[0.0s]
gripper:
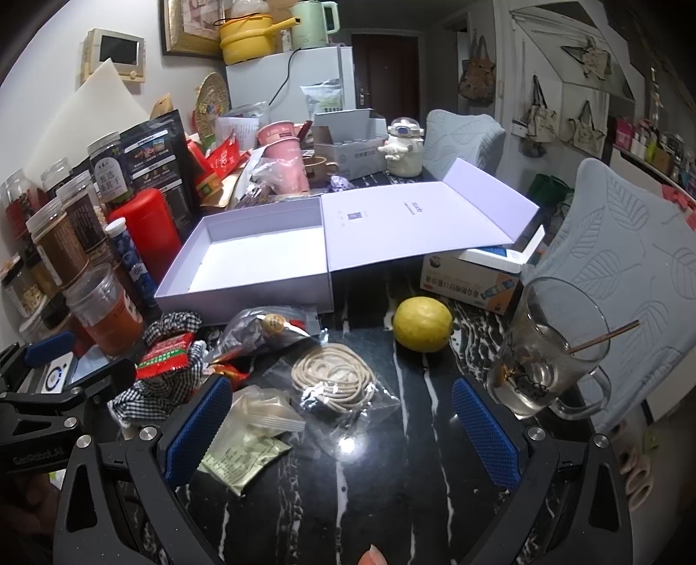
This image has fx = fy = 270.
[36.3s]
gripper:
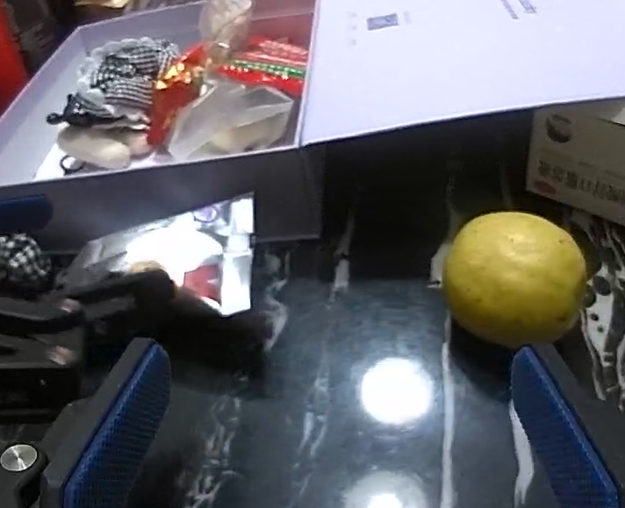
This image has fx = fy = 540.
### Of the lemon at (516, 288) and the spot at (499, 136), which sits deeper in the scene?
The spot at (499, 136)

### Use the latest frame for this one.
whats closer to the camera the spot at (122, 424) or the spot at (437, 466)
The spot at (122, 424)

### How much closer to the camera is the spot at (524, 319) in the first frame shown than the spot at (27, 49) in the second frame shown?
26.3 centimetres

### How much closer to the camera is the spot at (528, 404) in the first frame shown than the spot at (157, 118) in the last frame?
16.6 centimetres

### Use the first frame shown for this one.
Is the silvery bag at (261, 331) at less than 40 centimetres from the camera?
Yes

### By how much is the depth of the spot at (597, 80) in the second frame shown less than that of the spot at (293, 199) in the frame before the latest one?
22.2 centimetres

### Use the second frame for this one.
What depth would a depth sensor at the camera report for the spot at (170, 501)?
About 19.8 centimetres

